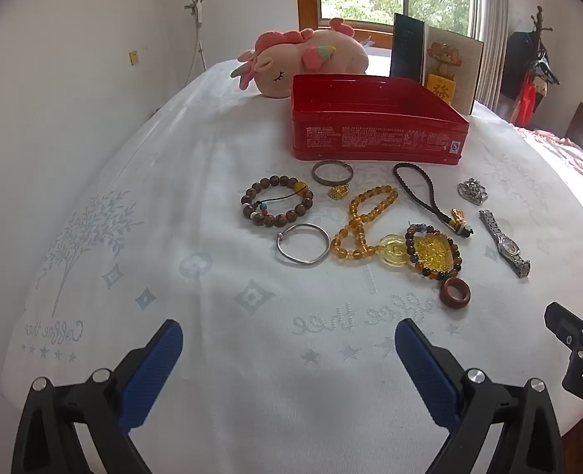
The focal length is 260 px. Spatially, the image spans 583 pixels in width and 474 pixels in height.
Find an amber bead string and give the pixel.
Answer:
(354, 223)

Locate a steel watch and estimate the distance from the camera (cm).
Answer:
(505,245), 20.6 cm

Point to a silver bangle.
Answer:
(303, 243)

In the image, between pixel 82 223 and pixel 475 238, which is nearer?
pixel 475 238

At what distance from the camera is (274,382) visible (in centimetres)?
15.4

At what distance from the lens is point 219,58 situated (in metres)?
1.491

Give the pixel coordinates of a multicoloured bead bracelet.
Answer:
(433, 251)

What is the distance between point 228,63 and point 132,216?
1.068 metres

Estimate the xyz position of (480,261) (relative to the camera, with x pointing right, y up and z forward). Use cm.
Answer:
(18.6, -2.1, 20.3)

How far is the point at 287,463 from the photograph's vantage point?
0.376ft

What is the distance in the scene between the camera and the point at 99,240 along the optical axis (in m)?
0.267

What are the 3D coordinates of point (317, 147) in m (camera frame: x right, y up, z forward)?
(0.033, 0.114, 0.314)

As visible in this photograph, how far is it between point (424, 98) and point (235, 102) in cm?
40.2

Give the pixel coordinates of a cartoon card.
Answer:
[439, 66]

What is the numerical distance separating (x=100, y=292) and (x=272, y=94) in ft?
1.653

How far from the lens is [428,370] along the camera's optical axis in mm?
72

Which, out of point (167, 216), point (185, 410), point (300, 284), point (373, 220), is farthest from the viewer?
point (167, 216)

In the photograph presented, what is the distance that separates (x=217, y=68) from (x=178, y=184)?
0.914 metres

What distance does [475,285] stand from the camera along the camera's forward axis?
186 mm

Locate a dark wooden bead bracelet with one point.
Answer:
[276,201]

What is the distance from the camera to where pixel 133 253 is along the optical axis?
24.6 cm

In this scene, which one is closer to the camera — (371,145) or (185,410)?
(185,410)

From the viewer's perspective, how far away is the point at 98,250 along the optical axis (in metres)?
0.255
